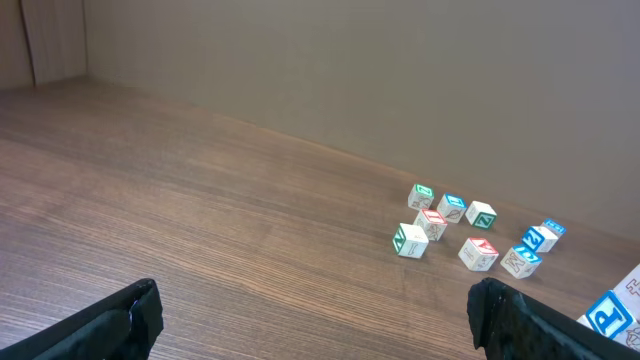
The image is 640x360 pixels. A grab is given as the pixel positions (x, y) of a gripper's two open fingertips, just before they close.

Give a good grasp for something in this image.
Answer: [[380, 231], [429, 248]]

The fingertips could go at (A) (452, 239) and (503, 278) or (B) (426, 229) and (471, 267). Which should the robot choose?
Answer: A

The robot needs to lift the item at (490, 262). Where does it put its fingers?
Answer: [[454, 245], [497, 272]]

